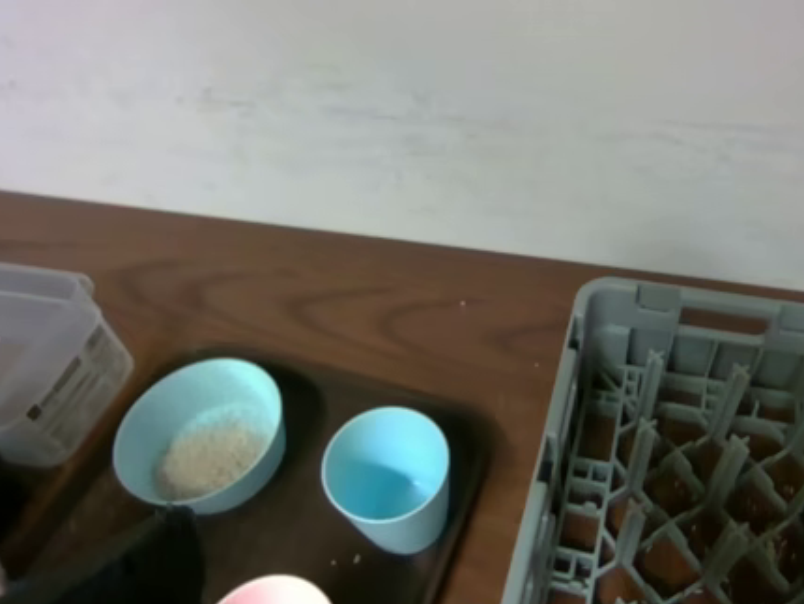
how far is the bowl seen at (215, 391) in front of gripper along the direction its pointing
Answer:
Approximately 34.7 cm
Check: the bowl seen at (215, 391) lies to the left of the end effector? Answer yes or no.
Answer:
Yes
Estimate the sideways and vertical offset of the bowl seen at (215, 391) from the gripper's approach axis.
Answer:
22.1 cm to the left, 17.2 cm down
